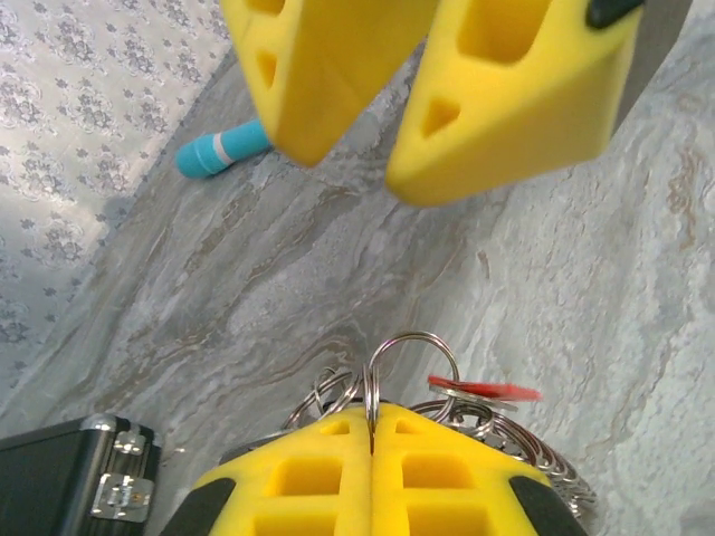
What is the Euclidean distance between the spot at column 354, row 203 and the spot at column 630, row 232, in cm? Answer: 21.7 centimeters
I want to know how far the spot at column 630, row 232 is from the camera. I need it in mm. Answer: 264 millimeters
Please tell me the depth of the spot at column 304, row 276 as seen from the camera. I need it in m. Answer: 0.374 meters
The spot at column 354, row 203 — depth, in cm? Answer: 39.4 centimeters
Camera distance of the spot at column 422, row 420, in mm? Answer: 83 millimeters
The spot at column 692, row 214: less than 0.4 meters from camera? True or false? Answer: true
